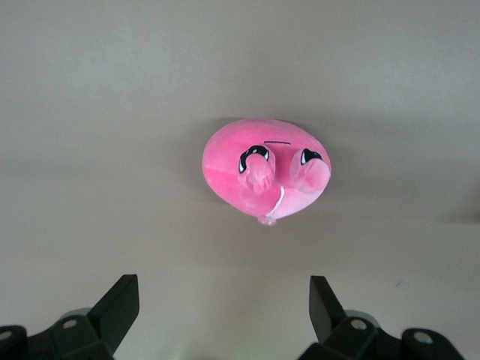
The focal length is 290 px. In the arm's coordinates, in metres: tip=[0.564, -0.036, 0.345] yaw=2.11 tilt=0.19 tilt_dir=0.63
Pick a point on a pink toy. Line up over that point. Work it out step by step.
Pink toy: pixel (264, 165)
Going straight down, the gripper lands at: (231, 182)
Offset right in the picture ≈ 0.039 m
Offset up in the picture ≈ 0.035 m
Picture right, in the arm's axes = (cos(yaw), sin(yaw)) = (cos(2.11), sin(2.11)) = (-0.513, 0.858)
Picture up, in the arm's axes = (-sin(yaw), cos(yaw)) = (-0.858, -0.513)
Move = offset right × picture right + offset up × picture up = 0.039 × (-0.513, 0.858) + 0.035 × (-0.858, -0.513) = (-0.050, 0.016) m
Goal = tip + move = (0.564, -0.036) + (-0.050, 0.016) = (0.514, -0.020) m
Distance to move = √((-0.050)² + 0.016²) = 0.052 m
Lined up to begin with (within 0.02 m)? 0.052 ≥ 0.02, so no
